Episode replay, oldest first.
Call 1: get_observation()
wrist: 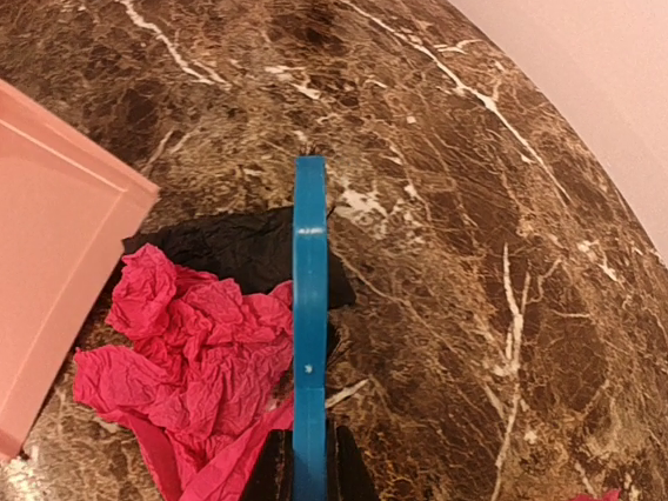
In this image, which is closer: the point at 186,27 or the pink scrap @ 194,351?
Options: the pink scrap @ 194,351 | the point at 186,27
the pink scrap @ 194,351
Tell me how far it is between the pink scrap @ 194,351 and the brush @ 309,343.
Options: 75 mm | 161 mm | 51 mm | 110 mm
75 mm
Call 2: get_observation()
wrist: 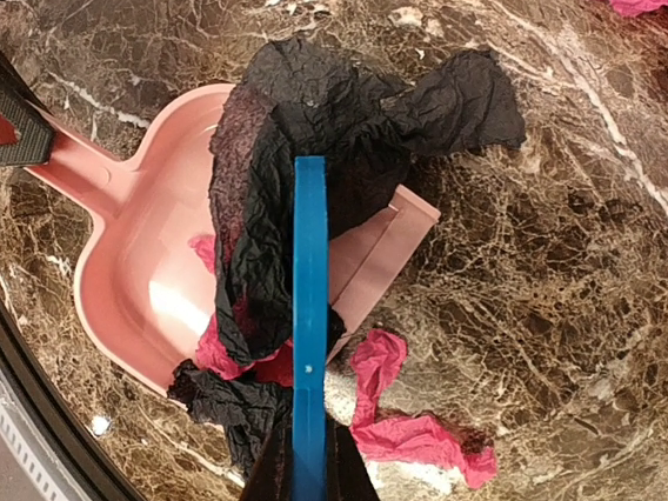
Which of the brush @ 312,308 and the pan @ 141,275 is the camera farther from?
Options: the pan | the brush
the pan
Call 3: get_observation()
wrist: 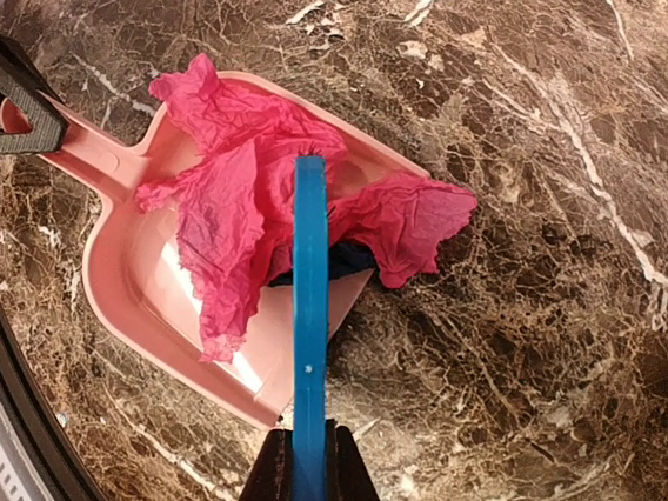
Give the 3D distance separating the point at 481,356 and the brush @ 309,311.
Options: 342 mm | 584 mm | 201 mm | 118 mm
118 mm
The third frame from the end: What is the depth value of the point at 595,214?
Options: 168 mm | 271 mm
271 mm
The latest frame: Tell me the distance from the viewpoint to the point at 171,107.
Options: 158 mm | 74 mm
158 mm
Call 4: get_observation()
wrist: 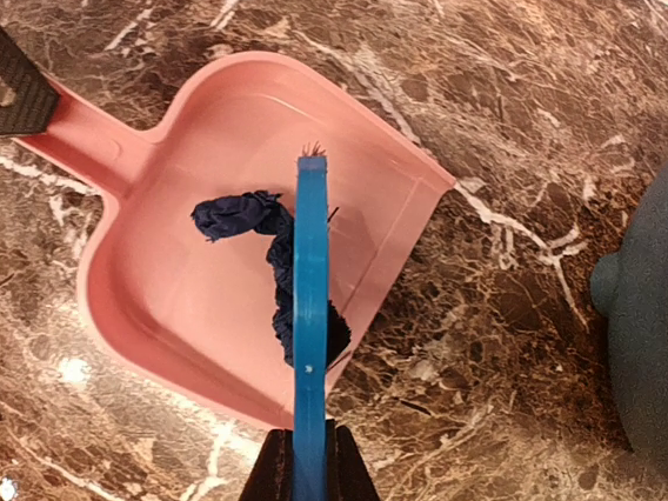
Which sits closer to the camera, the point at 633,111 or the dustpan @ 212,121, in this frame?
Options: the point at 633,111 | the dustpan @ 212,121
the dustpan @ 212,121
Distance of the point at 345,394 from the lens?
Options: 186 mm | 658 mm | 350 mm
186 mm
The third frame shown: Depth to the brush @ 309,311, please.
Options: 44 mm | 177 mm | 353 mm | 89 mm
89 mm
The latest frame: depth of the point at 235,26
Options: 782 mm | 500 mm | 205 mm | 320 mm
205 mm
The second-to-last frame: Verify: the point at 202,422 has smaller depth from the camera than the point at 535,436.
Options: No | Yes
No
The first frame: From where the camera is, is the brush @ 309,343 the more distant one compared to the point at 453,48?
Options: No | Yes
No
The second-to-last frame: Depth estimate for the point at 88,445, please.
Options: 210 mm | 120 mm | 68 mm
210 mm
